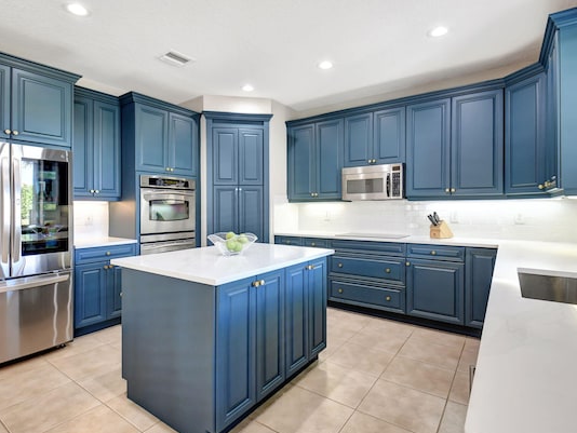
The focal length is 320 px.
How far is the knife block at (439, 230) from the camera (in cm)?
358.4
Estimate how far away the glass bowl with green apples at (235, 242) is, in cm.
232.8
